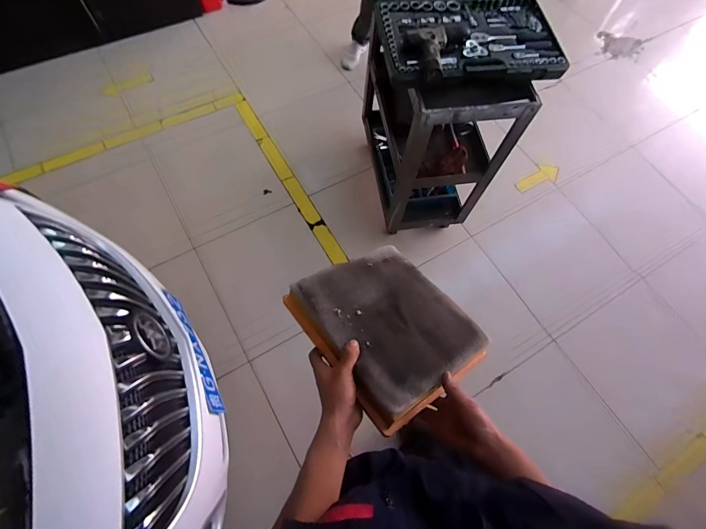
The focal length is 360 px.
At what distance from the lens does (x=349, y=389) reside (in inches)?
20.03

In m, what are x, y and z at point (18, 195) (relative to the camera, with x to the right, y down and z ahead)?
(-1.021, -0.212, 1.095)

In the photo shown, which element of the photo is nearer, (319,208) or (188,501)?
(188,501)

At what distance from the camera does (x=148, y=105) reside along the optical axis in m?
2.153

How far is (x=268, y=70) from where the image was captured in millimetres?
2281

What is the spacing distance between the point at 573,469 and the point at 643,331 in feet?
2.361

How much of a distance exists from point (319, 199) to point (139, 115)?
4.031ft

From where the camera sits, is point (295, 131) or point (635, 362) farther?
point (295, 131)

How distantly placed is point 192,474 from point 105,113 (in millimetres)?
2145

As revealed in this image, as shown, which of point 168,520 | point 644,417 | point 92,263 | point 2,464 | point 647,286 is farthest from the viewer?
point 647,286

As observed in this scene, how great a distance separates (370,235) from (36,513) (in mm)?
1449

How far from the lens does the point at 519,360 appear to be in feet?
5.861

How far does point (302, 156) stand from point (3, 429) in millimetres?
1615

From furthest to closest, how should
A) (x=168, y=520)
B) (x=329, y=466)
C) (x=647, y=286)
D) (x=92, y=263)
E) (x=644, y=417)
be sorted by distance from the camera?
(x=647, y=286)
(x=644, y=417)
(x=92, y=263)
(x=168, y=520)
(x=329, y=466)

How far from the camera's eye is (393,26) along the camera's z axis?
1.102m

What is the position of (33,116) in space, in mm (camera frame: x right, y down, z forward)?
(-1773, -820, 1990)

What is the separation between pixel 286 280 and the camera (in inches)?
69.59

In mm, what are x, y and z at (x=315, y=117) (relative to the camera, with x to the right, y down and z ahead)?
(-220, -857, 2089)

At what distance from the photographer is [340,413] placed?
0.495m

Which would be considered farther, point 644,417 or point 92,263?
point 644,417

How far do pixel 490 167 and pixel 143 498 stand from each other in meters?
1.420

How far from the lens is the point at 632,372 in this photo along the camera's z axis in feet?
5.228

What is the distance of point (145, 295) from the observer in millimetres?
1105
